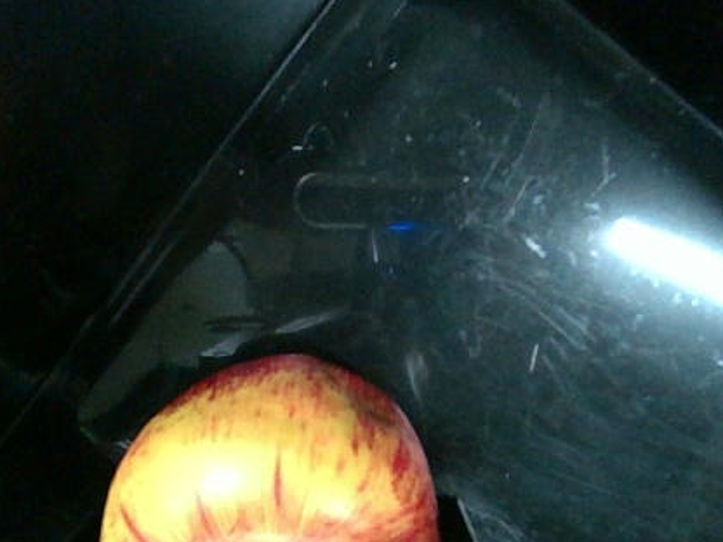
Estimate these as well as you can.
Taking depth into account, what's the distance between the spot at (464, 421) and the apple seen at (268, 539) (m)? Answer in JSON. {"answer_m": 0.075}
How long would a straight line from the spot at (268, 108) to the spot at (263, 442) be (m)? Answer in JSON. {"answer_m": 0.088}
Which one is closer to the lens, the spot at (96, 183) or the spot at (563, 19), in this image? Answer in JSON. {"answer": "spot at (96, 183)"}
